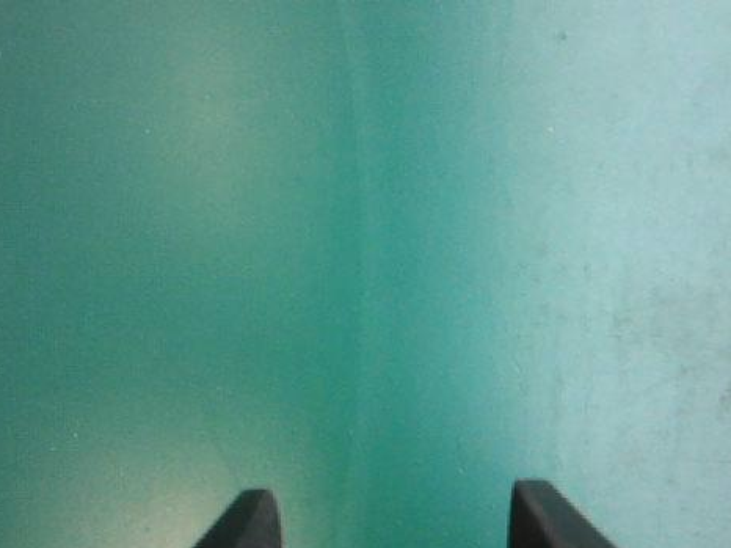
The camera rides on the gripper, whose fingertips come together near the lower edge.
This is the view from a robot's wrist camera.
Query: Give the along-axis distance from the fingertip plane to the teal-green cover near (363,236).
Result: 18 centimeters
